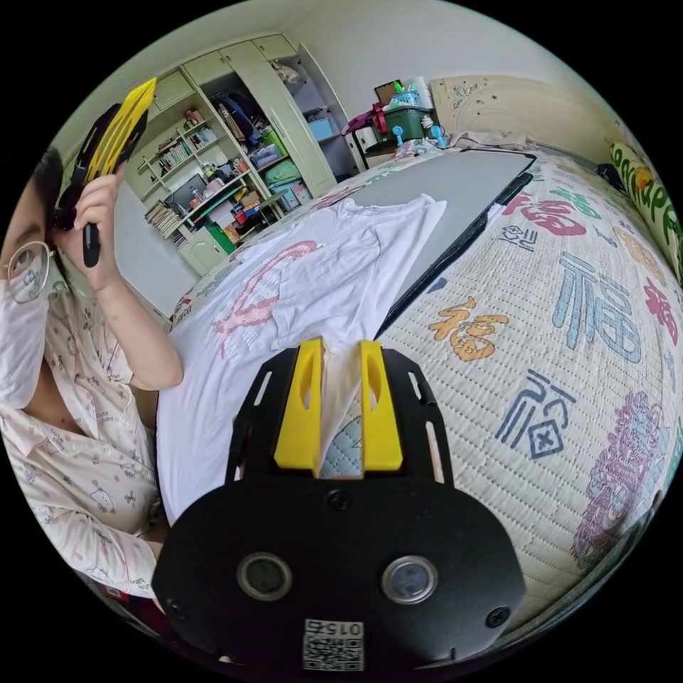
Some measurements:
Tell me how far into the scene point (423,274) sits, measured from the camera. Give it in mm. 301 mm
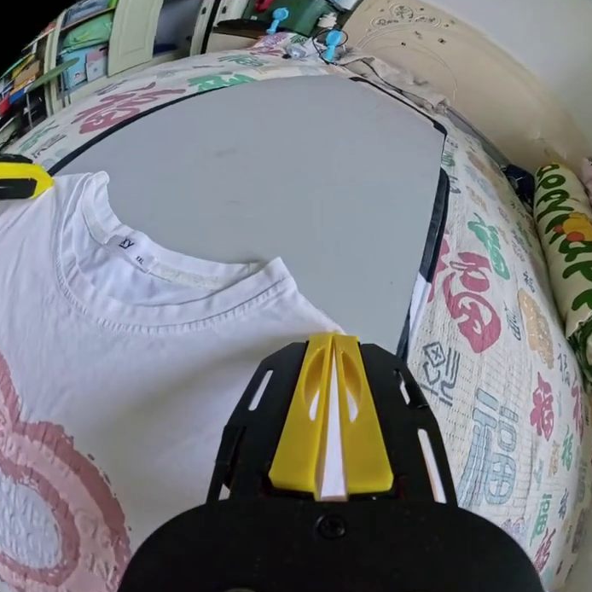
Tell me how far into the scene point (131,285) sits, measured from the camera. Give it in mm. 234 mm
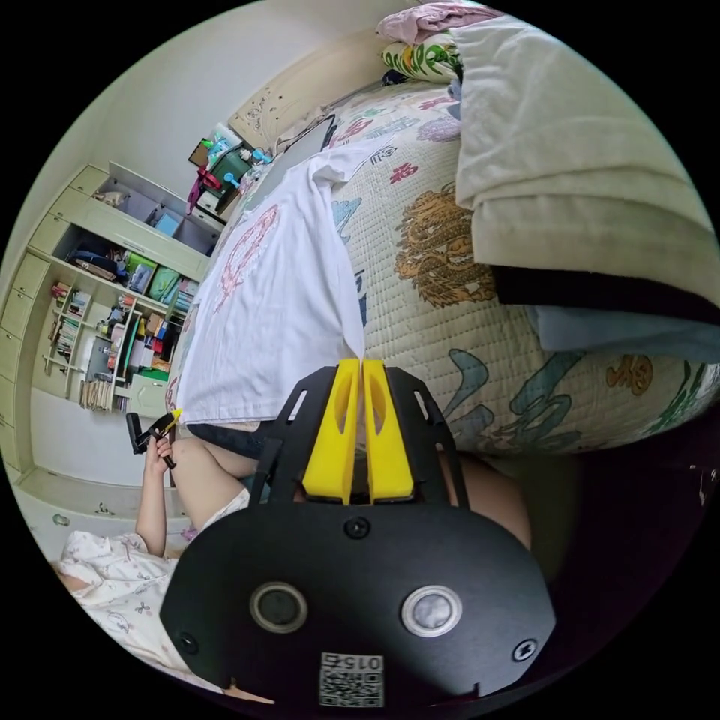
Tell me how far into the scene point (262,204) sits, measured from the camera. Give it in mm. 740 mm
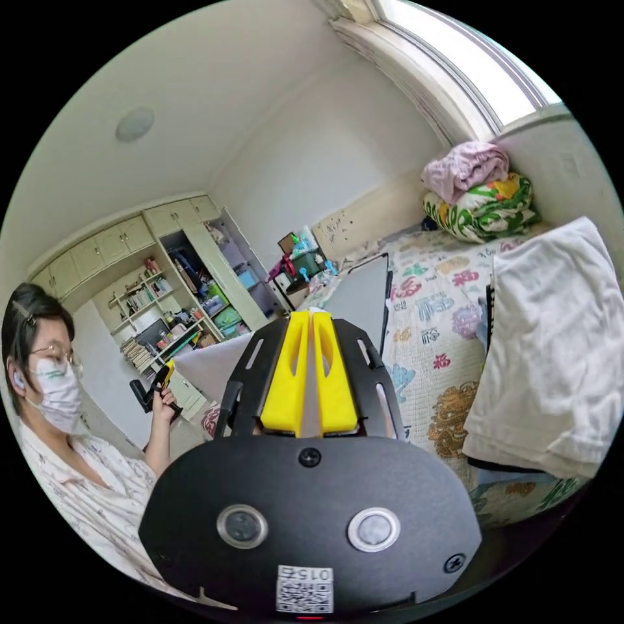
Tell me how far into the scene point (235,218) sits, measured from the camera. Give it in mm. 3811 mm
